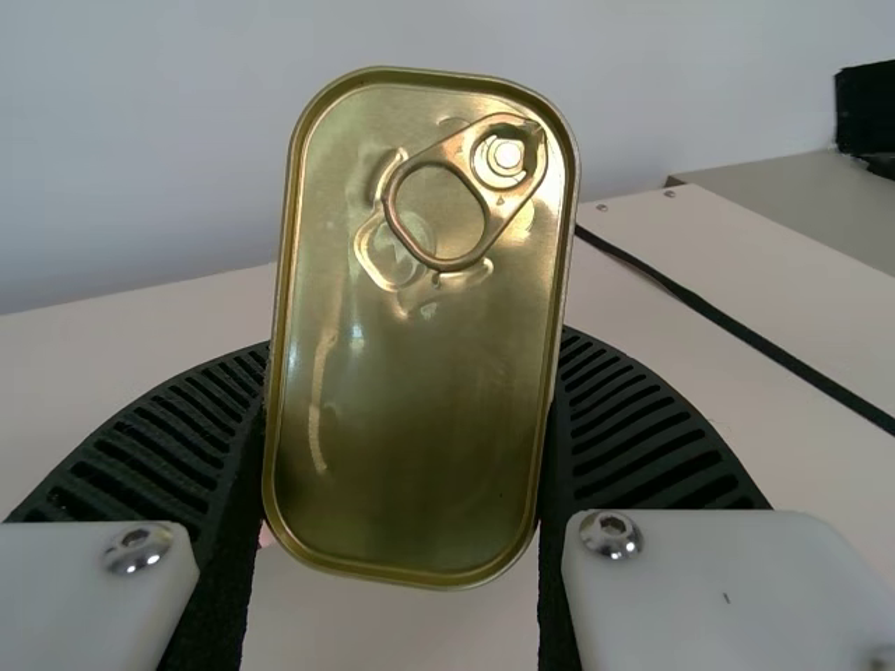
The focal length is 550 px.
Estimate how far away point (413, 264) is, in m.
0.10
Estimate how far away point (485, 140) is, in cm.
9.6
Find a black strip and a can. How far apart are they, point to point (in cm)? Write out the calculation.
Black strip: pixel (813, 376), depth: about 44.2 cm
Can: pixel (434, 181), depth: about 9.6 cm
Gap in the image plane: about 30.8 cm
Depth gap = 44.2 - 9.6 = 34.6 cm
Total distance = sqrt(gap in the image plane^2 + depth gap^2) = sqrt(30.8^2 + 34.6^2) = 46.3 cm
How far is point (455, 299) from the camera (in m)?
0.10
